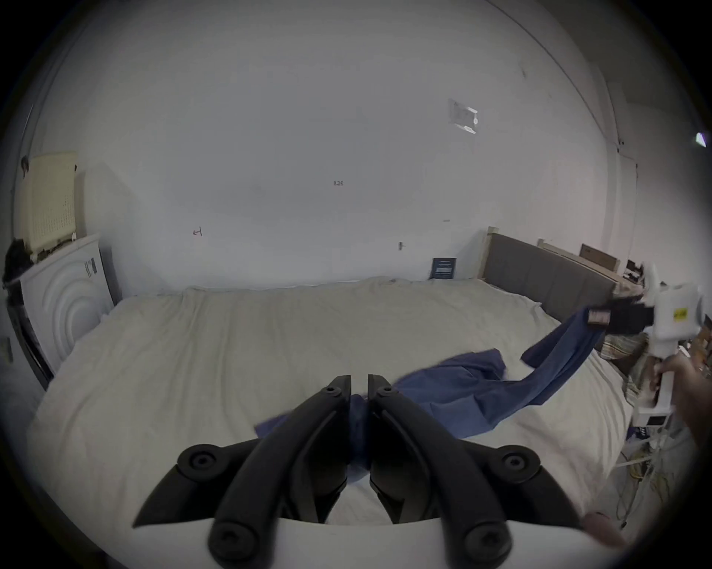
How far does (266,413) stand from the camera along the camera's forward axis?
13.11 inches

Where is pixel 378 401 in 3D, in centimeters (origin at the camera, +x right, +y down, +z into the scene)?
(0.9, 4.9, 8.0)

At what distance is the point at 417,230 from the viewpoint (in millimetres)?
1043

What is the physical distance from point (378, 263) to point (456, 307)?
0.44 m

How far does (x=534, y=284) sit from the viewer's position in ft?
2.60

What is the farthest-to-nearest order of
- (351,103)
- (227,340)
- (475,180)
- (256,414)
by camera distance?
(475,180) > (351,103) > (227,340) > (256,414)

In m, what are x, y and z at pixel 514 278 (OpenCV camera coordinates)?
(0.835, -0.034, 0.917)

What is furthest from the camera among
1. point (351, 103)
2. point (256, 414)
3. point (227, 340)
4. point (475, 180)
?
point (475, 180)

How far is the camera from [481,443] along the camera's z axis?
0.28 metres

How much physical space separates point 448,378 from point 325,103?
1091 millimetres

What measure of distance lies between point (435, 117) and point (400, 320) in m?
1.03

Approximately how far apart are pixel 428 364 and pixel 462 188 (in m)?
0.99

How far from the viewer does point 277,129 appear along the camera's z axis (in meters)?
0.69

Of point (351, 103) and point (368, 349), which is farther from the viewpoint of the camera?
point (351, 103)

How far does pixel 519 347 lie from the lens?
0.55 m

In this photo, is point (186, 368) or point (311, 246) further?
point (311, 246)

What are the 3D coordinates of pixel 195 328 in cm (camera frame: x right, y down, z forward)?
(-50.9, 13.6, 53.6)

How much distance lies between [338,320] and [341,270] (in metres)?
0.38

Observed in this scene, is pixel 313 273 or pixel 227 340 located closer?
pixel 227 340

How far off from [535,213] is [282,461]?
2.00m

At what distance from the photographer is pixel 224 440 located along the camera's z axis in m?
0.26

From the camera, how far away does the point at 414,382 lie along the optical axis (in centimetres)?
42.8

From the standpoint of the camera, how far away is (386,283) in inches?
39.32
